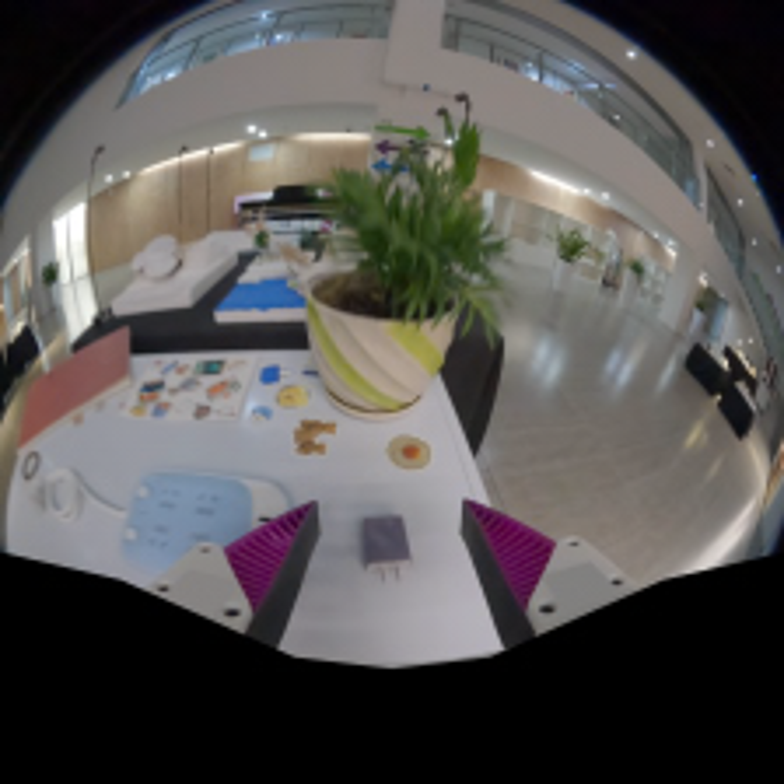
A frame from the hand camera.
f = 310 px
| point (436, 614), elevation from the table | 0 cm |
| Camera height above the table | 27 cm |
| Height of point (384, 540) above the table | 2 cm |
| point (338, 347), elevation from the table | 11 cm |
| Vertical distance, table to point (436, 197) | 27 cm |
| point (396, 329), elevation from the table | 15 cm |
